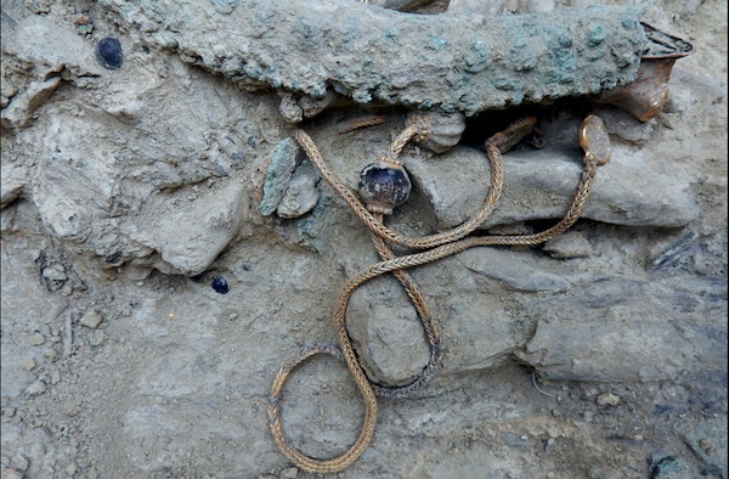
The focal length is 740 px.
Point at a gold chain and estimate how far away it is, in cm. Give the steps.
Location: (399, 264)
Opposite edges: (275, 441), (591, 116)
Size in the image = sqrt((591 - 275)^2 + (441 - 116)^2) = 453 px
Actual size ≈ 22.1 cm
Distance from the camera = focal length * actual size / size in the image = 740 * 22.1 / 453 = 36.1 cm
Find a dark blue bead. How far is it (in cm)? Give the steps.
Location: (384, 186)
Opposite edges: (360, 184), (410, 189)
Size in the image = sqrt((410 - 360)^2 + (189 - 184)^2) = 50 px
Actual size ≈ 2.3 cm
Distance from the camera = focal length * actual size / size in the image = 740 * 2.3 / 50 = 34.0 cm
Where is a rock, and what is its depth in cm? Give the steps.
Location: (554, 189)
Opposite edges: (413, 181), (693, 196)
Size in the image = sqrt((693 - 413)^2 + (196 - 181)^2) = 280 px
Actual size ≈ 13.8 cm
Distance from the camera = focal length * actual size / size in the image = 740 * 13.8 / 280 = 36.5 cm
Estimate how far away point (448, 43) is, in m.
0.337
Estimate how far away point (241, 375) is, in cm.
38.0
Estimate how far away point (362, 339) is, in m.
0.358
